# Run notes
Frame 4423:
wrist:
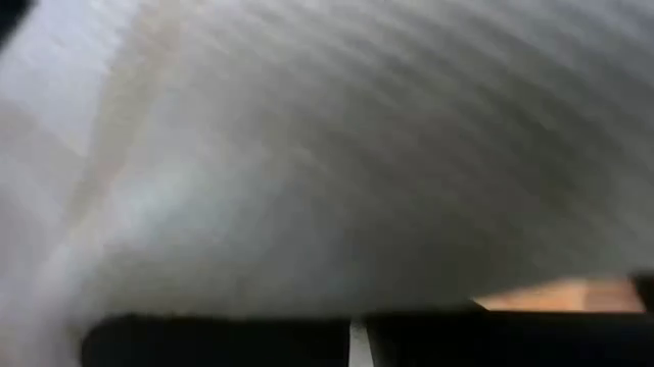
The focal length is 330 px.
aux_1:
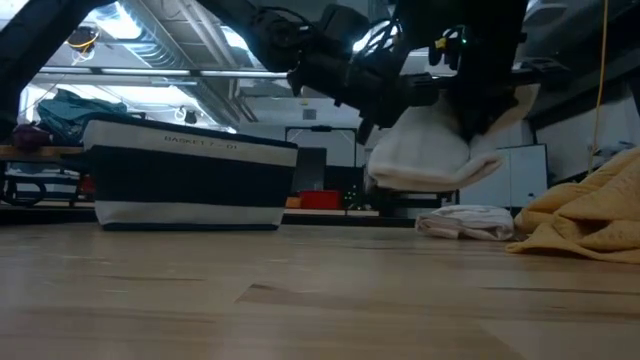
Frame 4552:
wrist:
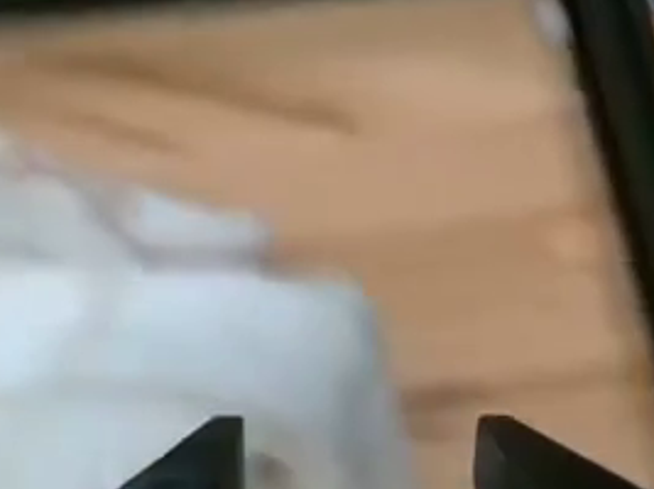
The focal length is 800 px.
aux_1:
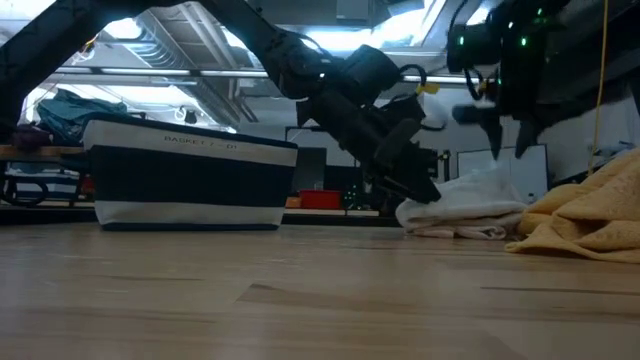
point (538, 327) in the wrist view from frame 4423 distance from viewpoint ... 3.6 centimeters
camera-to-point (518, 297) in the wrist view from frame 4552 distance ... 25.5 centimeters
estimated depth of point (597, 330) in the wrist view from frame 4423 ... 3.6 centimeters
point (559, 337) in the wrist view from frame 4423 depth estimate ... 3.6 centimeters
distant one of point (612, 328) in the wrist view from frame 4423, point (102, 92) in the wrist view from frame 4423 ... point (102, 92) in the wrist view from frame 4423
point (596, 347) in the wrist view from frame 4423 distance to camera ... 3.7 centimeters
